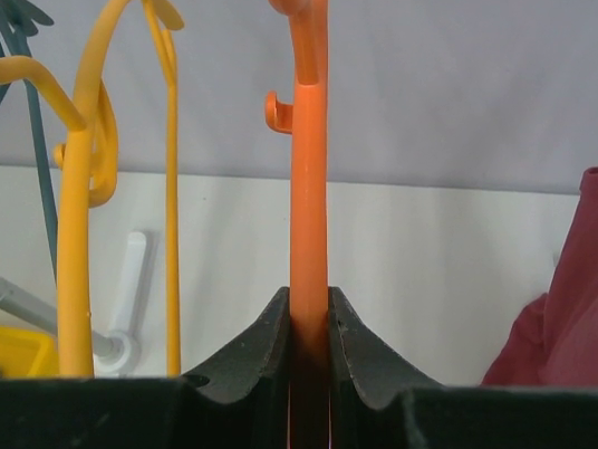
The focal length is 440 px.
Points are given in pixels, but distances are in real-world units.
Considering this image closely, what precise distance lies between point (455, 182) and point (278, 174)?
0.288m

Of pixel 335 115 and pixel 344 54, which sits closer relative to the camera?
pixel 344 54

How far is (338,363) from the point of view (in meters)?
0.086

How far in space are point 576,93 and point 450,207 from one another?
0.232 m

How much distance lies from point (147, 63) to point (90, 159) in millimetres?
438

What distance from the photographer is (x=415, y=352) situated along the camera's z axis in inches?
22.61

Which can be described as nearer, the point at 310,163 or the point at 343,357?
the point at 343,357

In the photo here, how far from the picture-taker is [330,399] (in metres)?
0.106

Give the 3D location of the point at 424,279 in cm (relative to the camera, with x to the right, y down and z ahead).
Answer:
(18.2, 8.0, 62.2)

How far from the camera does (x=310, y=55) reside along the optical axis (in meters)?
0.127

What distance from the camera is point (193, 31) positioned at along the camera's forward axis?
511 millimetres

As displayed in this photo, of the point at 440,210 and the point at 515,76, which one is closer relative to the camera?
the point at 515,76

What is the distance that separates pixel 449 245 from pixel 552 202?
0.610 ft

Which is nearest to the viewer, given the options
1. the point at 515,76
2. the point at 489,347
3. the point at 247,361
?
the point at 247,361

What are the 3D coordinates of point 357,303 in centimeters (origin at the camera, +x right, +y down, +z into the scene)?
(8.3, 11.2, 61.5)

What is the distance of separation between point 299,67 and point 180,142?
1.956 feet

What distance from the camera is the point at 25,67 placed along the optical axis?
0.142m

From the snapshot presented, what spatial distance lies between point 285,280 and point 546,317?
34.4cm

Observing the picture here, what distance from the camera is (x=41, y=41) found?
551 mm

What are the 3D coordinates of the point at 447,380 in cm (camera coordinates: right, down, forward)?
(19.4, 20.3, 55.3)

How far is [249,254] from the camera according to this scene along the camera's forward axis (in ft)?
2.192

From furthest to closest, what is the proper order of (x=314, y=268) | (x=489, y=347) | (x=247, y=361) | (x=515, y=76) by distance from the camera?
(x=489, y=347) → (x=515, y=76) → (x=314, y=268) → (x=247, y=361)

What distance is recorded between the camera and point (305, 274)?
0.391 feet
